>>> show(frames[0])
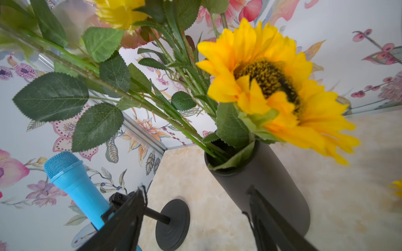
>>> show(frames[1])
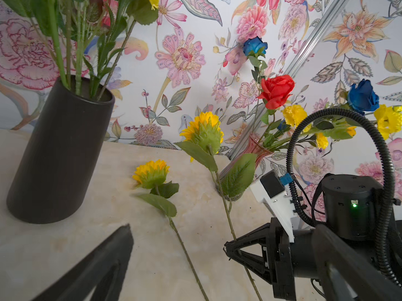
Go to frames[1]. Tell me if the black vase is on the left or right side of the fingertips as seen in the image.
left
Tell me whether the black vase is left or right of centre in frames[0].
right
